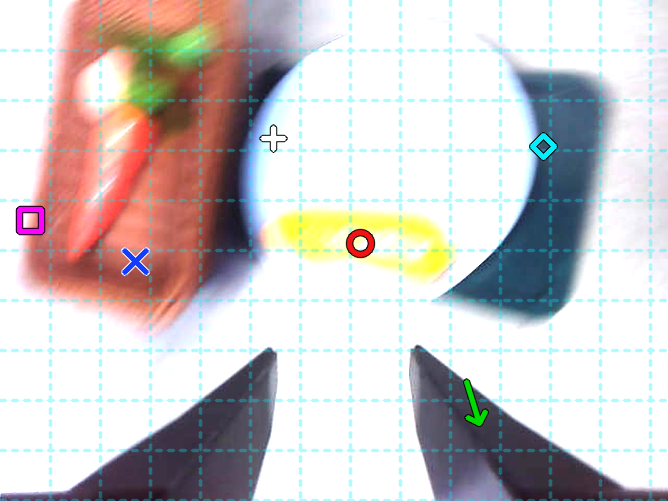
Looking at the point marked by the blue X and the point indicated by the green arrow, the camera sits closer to the point indicated by the green arrow.
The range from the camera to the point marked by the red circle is 30.5cm.
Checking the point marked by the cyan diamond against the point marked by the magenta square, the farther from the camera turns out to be the point marked by the magenta square.
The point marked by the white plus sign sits 36.4cm from the camera.
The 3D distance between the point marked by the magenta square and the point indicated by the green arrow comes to 45.3cm.
